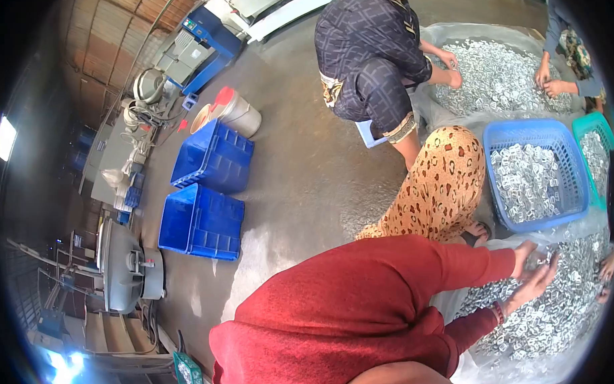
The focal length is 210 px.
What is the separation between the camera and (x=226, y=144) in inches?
50.29

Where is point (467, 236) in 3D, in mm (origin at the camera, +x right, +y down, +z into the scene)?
(474, 129, 461)

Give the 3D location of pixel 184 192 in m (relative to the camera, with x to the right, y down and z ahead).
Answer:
(-0.819, -0.002, 1.203)

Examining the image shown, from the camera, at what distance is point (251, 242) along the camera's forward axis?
120.2cm

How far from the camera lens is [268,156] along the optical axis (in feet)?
4.459

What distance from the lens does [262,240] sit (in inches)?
45.45

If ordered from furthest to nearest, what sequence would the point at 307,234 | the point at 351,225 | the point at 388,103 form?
the point at 307,234 > the point at 351,225 > the point at 388,103

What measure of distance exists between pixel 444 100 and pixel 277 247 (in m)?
1.083

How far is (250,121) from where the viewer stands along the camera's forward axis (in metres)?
1.480

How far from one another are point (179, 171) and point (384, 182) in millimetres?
1606

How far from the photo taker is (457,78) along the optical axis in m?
0.557

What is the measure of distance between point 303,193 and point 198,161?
1184mm

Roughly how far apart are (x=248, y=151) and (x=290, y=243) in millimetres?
772

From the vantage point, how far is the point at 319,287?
4.03 inches

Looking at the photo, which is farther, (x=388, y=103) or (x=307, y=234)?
(x=307, y=234)

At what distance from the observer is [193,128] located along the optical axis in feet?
5.329

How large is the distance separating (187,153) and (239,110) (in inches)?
27.11

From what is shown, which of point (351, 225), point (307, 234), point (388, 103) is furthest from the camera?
point (307, 234)

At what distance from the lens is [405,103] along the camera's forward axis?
0.436 m

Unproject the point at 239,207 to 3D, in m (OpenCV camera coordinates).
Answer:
(-0.451, 0.101, 1.326)

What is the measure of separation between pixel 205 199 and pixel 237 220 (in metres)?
0.272
